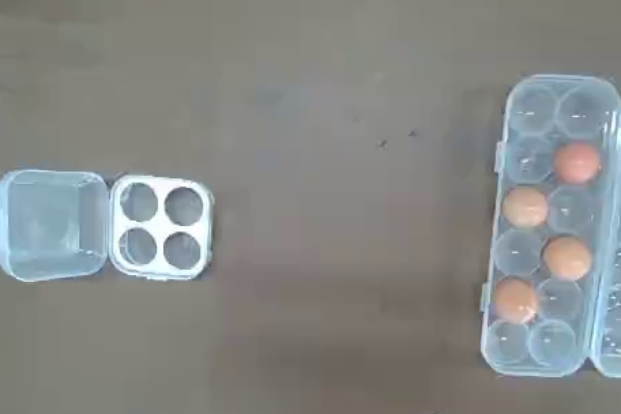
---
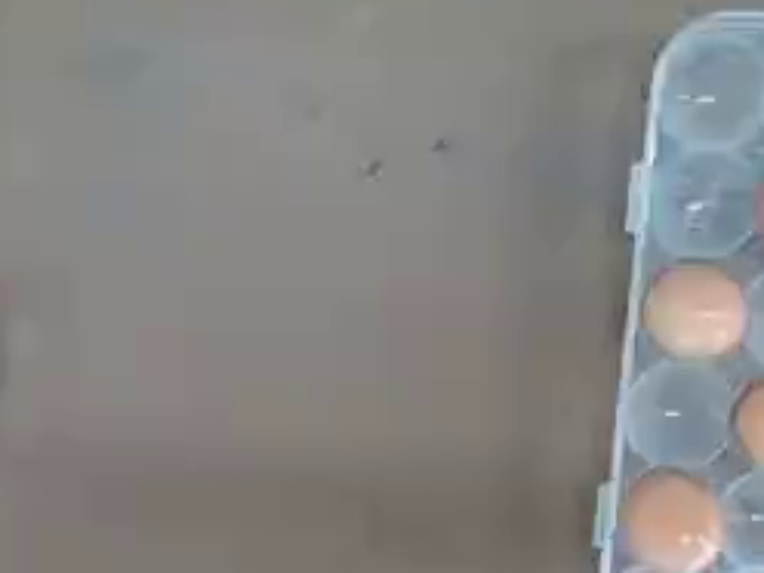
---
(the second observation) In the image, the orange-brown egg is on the right.
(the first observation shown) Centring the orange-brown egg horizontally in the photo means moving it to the left.
